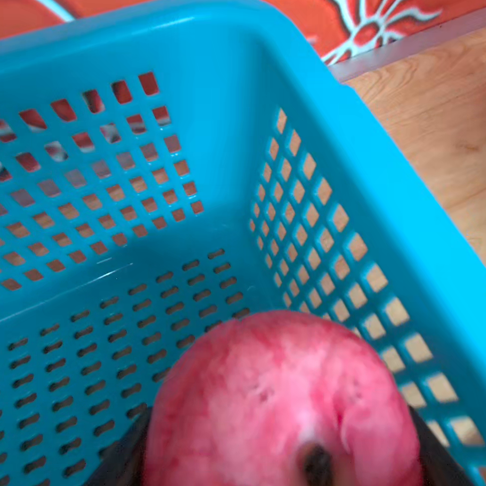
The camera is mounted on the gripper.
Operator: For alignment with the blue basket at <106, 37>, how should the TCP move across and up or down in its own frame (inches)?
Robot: The in-plane displacement from the gripper axis to the blue basket at <106, 37> amounts to 2.3 in left and 3.6 in up.
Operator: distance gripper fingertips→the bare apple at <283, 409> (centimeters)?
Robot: Distance is 3.6 cm.
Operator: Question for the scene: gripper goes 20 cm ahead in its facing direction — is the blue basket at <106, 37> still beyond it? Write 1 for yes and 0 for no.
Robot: 0
